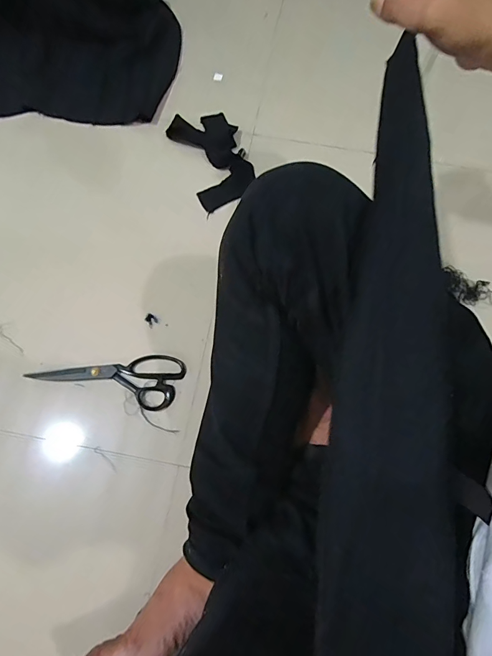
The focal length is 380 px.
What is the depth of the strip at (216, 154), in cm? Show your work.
Edges: (177, 114), (223, 206)
Actual size ~ 18.9 cm
Apparent size = sqrt((223 - 177)**2 + (206 - 114)**2) = 103 px
Distance from the camera = focal length * actual size / apparent size = 380 * 18.9 / 103 = 69.7 cm
